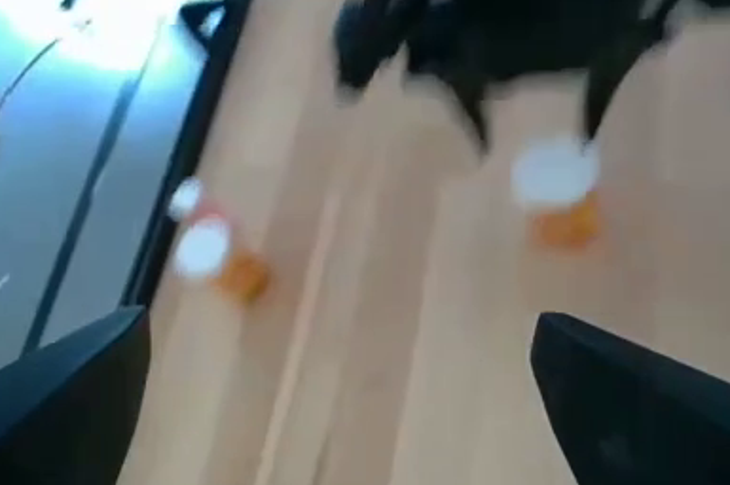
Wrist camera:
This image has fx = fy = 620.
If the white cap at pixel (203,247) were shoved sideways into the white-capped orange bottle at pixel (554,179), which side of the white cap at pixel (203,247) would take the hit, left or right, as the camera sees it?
right
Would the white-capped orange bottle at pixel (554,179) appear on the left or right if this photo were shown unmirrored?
right
